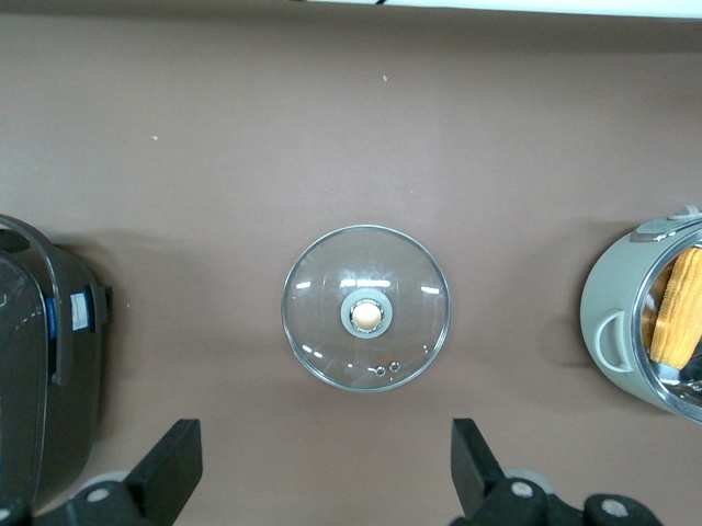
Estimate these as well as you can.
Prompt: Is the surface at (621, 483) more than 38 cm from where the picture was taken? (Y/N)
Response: Y

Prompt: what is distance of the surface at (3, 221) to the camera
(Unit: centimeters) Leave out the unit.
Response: 47.3

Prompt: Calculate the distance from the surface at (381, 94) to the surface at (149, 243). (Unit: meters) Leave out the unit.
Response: 0.394

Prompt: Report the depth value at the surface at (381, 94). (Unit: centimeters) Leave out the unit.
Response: 59.9

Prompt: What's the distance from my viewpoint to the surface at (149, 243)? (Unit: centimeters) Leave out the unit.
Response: 61.1

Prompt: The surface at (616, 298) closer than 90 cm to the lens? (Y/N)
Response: Y

